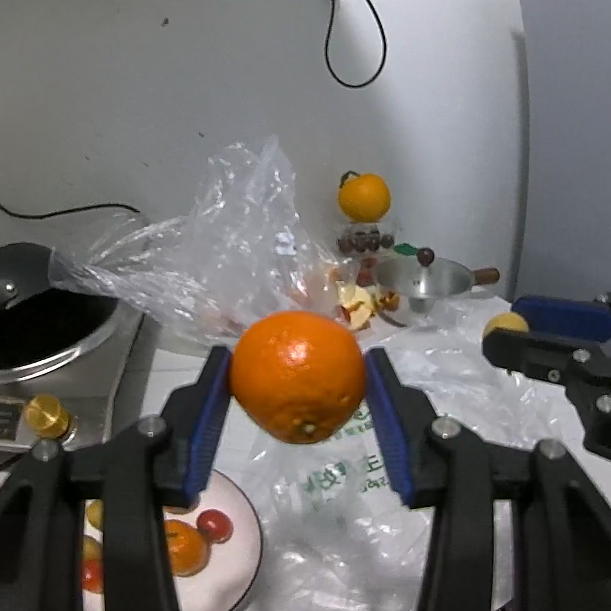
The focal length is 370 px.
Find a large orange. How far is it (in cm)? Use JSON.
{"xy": [299, 380], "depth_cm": 9.8}
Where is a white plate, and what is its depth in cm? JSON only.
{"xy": [232, 570], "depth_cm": 19.7}
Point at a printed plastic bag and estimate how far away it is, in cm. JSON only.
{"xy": [212, 271], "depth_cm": 41.4}
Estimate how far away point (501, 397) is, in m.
0.350
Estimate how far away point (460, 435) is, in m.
0.071
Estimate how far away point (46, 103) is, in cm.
53.9
